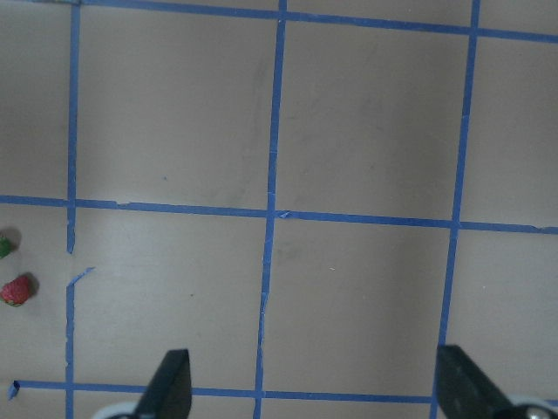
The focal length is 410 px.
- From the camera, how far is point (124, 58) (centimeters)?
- 48.0 cm
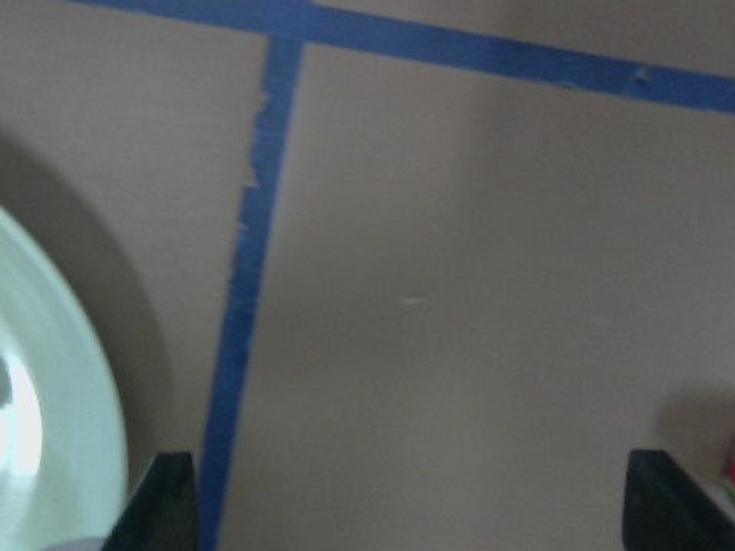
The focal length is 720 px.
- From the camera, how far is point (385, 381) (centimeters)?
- 22.2 cm
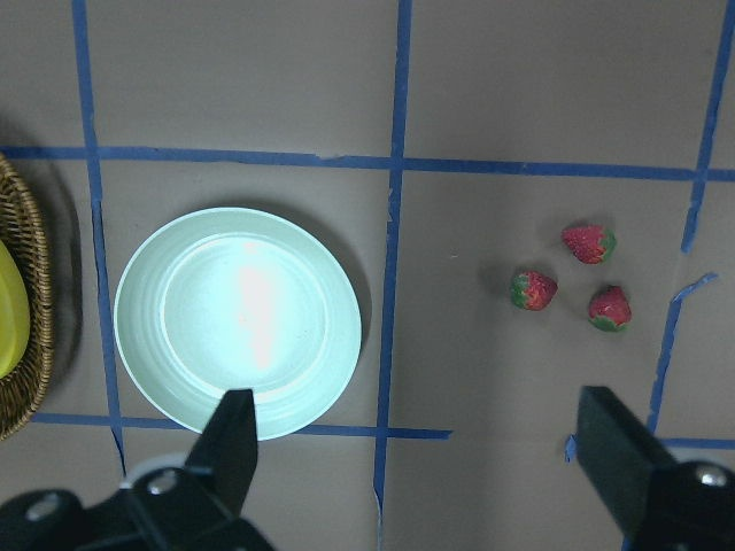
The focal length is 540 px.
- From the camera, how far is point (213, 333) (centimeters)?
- 45.0 cm
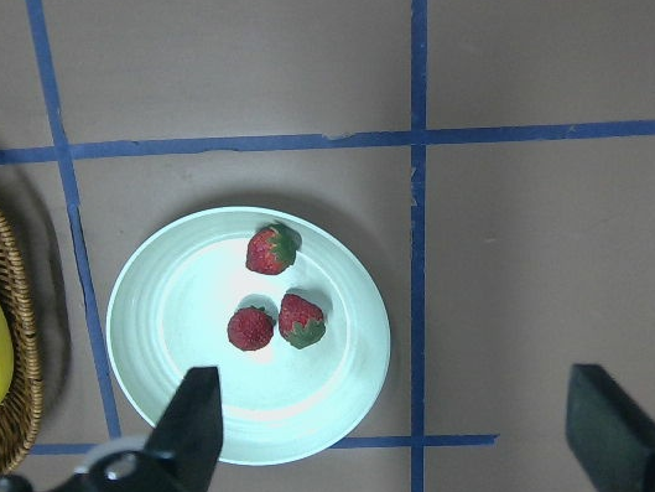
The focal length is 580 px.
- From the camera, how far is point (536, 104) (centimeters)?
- 36.8 cm
